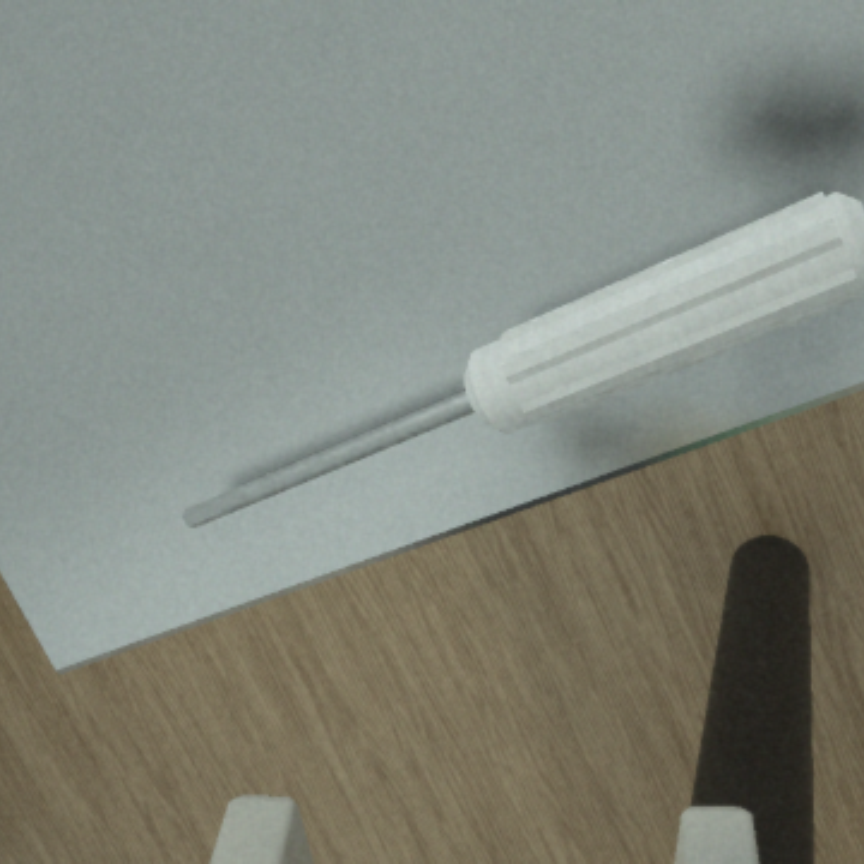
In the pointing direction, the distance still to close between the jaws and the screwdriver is 3 inches.
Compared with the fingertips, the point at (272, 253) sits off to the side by 2 inches to the left.
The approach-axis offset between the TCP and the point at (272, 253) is 4 inches.
